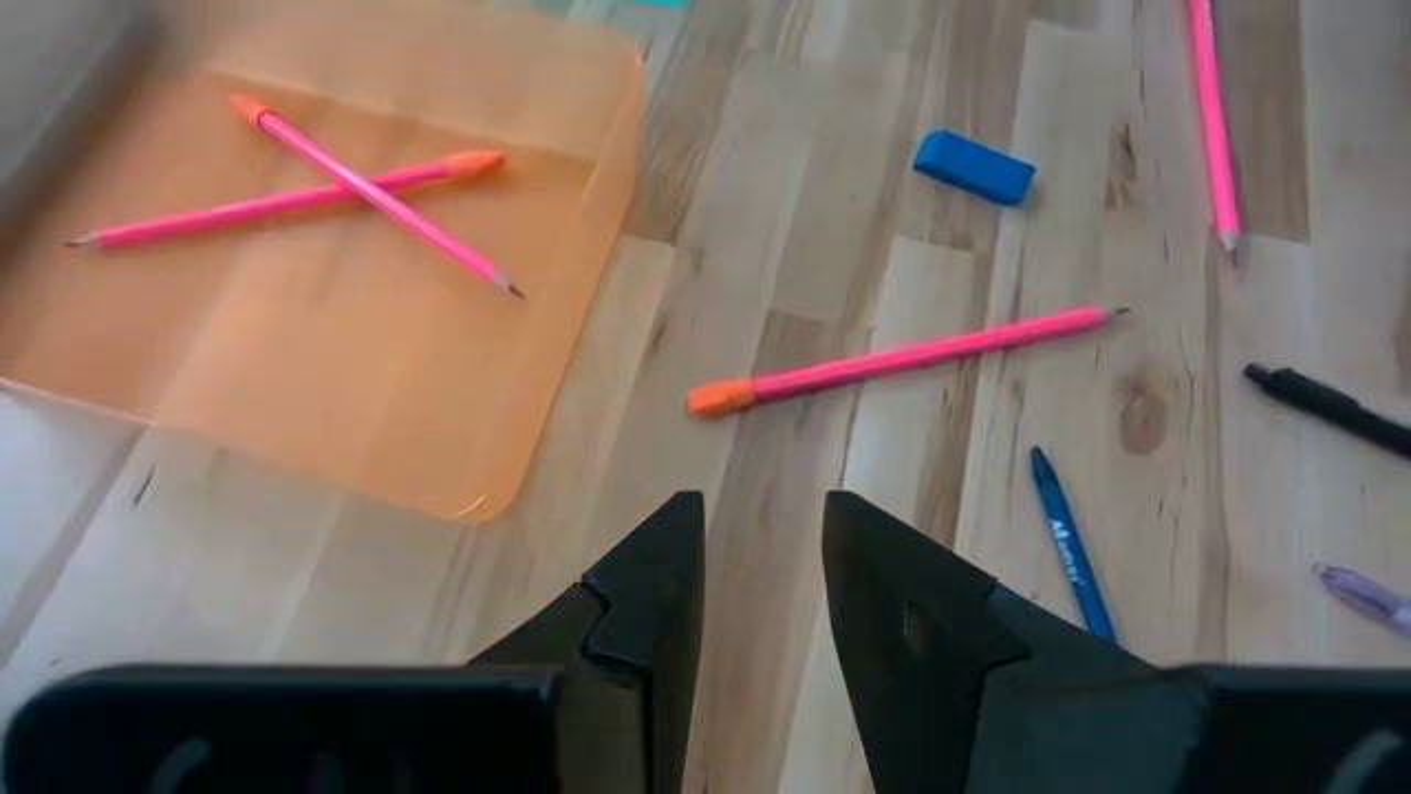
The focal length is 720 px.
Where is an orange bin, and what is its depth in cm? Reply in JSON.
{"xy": [309, 263], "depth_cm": 29.6}
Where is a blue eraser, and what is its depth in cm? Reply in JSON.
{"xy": [973, 168], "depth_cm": 30.8}
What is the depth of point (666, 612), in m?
0.068
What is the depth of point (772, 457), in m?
0.269
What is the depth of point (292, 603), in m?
0.250
